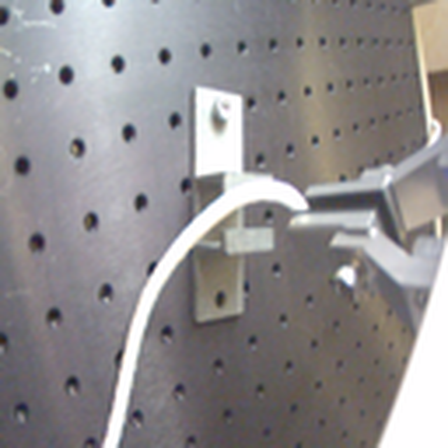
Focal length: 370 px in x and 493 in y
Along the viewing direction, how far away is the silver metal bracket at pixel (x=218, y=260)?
18.2 centimeters
